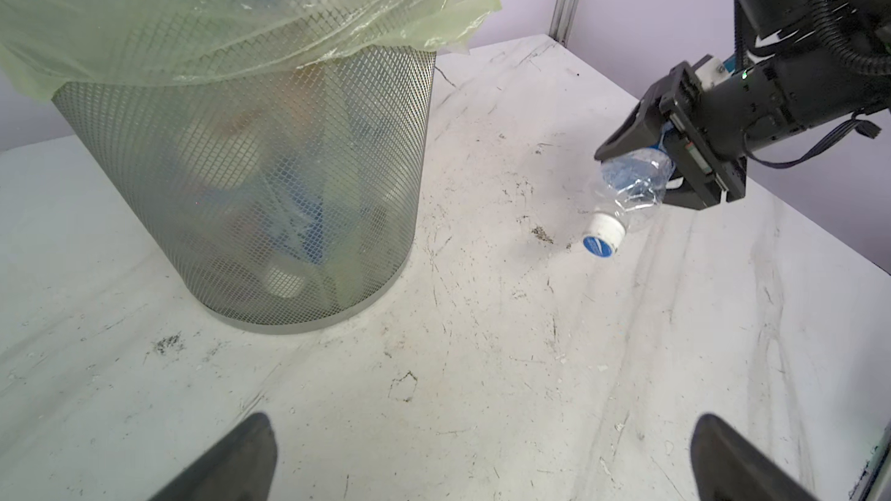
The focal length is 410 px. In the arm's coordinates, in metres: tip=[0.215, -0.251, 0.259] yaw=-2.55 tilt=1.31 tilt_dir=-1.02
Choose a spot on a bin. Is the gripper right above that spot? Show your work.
Bin: pixel (266, 147)
Spot straight below the gripper: below the image
Error right in the image: about -0.114 m
Error up in the image: about 0.146 m
Image right, in the arm's axes = (cos(yaw), sin(yaw)) = (cos(-2.55), sin(-2.55)) = (-0.830, -0.558)
Image up, in the arm's axes = (-sin(yaw), cos(yaw)) = (0.558, -0.830)
Move = error right * image right + error up * image up = -0.114 * (-0.830, -0.558) + 0.146 * (0.558, -0.830) = (0.176, -0.058) m
Goal = tip + move = (0.215, -0.251) + (0.176, -0.058) = (0.391, -0.309) m
Distance to move = sqrt(0.176^2 + (-0.058)^2) = 0.185 m
Lined up (within 0.02 m)? 0.185 >= 0.02, so no
